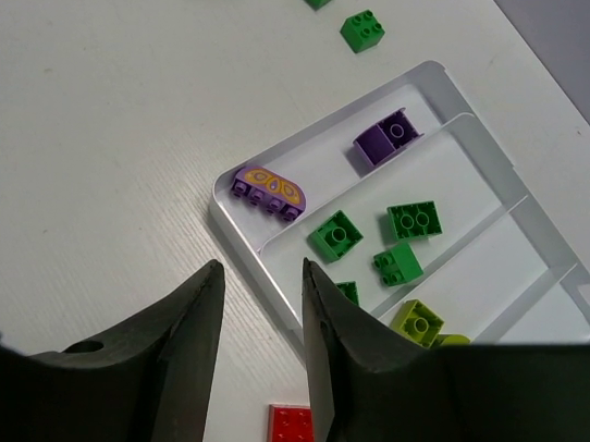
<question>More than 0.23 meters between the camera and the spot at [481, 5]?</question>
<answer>yes</answer>
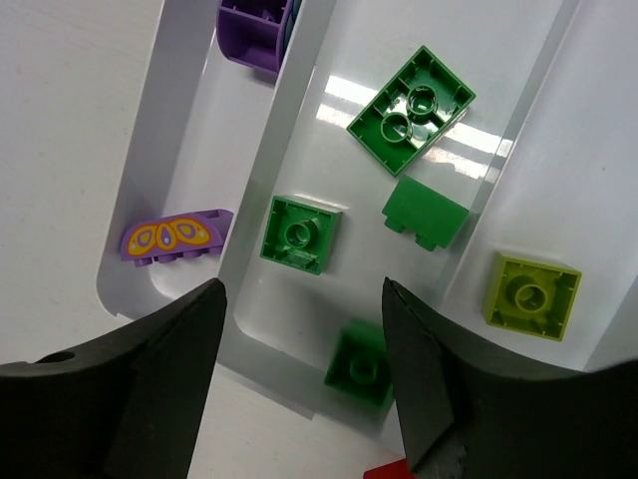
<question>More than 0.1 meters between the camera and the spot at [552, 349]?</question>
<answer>yes</answer>
